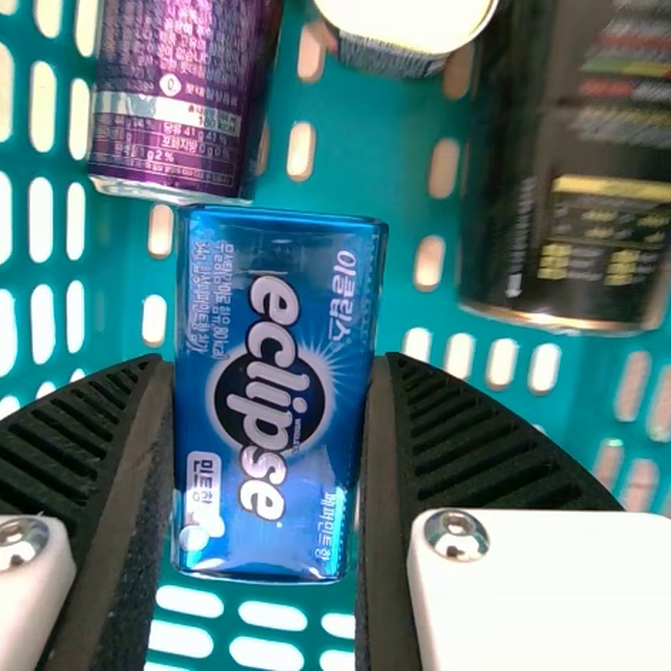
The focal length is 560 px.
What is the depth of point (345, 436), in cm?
11.1
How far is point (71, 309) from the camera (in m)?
0.20
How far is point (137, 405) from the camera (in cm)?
10.3
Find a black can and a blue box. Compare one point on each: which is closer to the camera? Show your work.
Black can: at (599, 79), depth ≈ 14.9 cm
Blue box: at (278, 287), depth ≈ 10.4 cm
Comparison: 10.4 < 14.9
Closer: blue box
